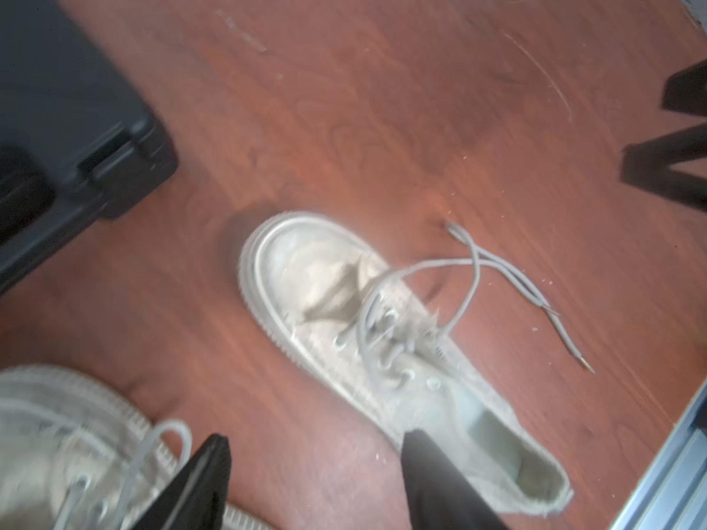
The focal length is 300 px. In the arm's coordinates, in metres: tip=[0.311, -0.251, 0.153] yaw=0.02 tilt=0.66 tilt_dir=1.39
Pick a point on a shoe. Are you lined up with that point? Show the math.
Shoe: at (336, 308)
Where the gripper would land if lowered vertically: (292, 376)
Gap right in the image ≈ 0.025 m
Gap up in the image ≈ 0.047 m
Image right, in the arm's axes = (cos(yaw), sin(yaw)) = (cos(0.02), sin(0.02)) = (1.000, 0.020)
Image up, in the arm's axes = (-sin(yaw), cos(yaw)) = (-0.020, 1.000)
Move = gap right · image right + gap up · image up = 0.025 · (1.000, 0.020) + 0.047 · (-0.020, 1.000) = (0.024, 0.048) m
New position = tip + move = (0.311, -0.251) + (0.024, 0.048) = (0.335, -0.203) m
Length of the move = √(0.024² + 0.048²) = 0.054 m
Lined up (within 0.02 m)? 0.054 ≥ 0.02, so no
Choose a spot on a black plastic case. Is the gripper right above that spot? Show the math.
Black plastic case: at (35, 146)
Where the gripper would land if lowered vertically: (292, 376)
Gap right in the image ≈ -0.147 m
Gap up in the image ≈ 0.127 m
Image right, in the arm's axes = (cos(yaw), sin(yaw)) = (cos(0.02), sin(0.02)) = (1.000, 0.020)
Image up, in the arm's axes = (-sin(yaw), cos(yaw)) = (-0.020, 1.000)
Move = gap right · image right + gap up · image up = -0.147 · (1.000, 0.020) + 0.127 · (-0.020, 1.000) = (-0.150, 0.124) m
New position = tip + move = (0.311, -0.251) + (-0.150, 0.124) = (0.161, -0.127) m
Length of the move = √((-0.150)² + 0.124²) = 0.195 m
Lined up (within 0.02 m)? 0.195 ≥ 0.02, so no
